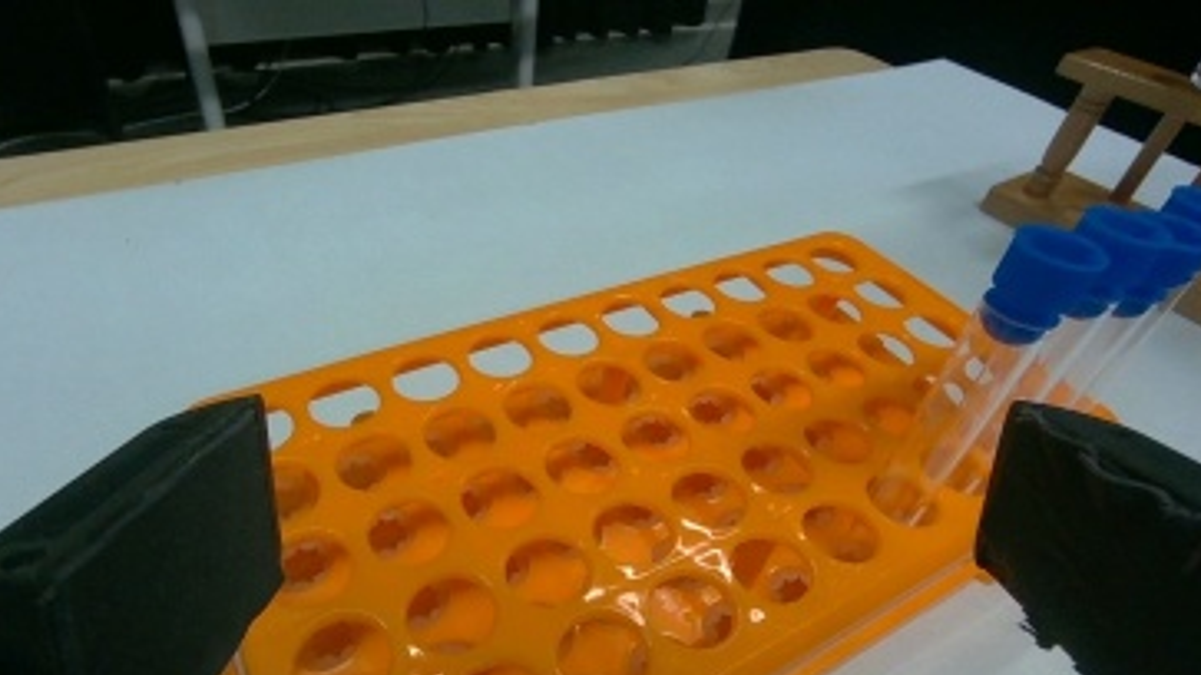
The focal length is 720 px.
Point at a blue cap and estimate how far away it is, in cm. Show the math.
Pixel: (1053, 263)
Opposite edges: (1011, 341), (1069, 233)
Span in pixels = sqrt((1069 - 1011)^2 + (341 - 233)^2) = 123 px
True span ≈ 2.2 cm
Depth = focal length * true span / span in pixels = 720 * 2.2 / 123 = 12.9 cm
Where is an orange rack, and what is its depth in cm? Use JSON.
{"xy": [597, 554], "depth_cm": 16.1}
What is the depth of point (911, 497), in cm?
18.1
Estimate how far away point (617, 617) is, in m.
0.15
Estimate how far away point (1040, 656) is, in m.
0.21
